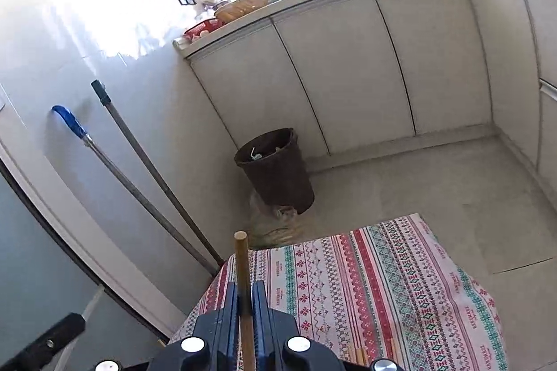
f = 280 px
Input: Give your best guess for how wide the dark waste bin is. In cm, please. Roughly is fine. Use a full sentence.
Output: Measured across, the dark waste bin comes to 21cm.
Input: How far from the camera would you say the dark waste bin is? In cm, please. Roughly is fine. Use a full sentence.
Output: Along the camera's viewing axis, the dark waste bin is 98cm out.
